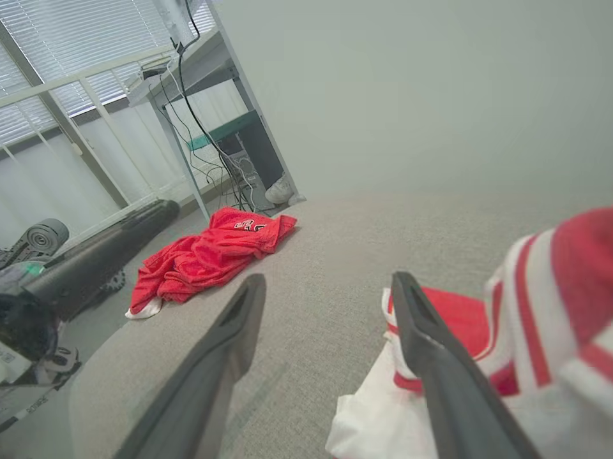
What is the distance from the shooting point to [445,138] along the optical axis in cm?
63.1

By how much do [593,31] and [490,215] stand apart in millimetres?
342

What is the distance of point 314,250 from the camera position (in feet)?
1.253

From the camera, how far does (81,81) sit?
2.248 meters

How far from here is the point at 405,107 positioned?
0.657 m

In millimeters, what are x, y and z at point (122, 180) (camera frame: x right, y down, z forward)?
(-1349, -358, 2411)

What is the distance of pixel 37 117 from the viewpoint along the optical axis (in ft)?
6.910

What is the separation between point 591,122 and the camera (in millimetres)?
456

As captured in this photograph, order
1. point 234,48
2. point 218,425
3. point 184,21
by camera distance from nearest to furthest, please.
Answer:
point 218,425 < point 234,48 < point 184,21

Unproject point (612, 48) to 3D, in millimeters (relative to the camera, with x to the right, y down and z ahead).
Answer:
(411, -246, 401)

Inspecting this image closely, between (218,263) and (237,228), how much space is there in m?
0.067

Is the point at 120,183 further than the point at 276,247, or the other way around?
the point at 120,183

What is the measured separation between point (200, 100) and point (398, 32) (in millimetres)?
2250

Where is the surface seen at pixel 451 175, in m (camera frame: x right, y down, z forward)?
(0.308, -0.115, 0.664)

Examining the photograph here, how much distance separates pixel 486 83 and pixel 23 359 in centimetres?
66.0

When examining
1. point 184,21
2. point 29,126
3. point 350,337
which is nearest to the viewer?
point 350,337

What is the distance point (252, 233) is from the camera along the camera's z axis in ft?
1.447

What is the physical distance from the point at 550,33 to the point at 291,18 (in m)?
0.509

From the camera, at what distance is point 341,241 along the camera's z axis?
1.245ft

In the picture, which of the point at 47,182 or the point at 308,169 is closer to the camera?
the point at 308,169

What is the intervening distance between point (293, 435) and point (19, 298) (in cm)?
16.1

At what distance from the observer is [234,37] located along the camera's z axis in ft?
2.881

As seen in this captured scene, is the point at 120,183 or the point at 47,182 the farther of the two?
the point at 120,183
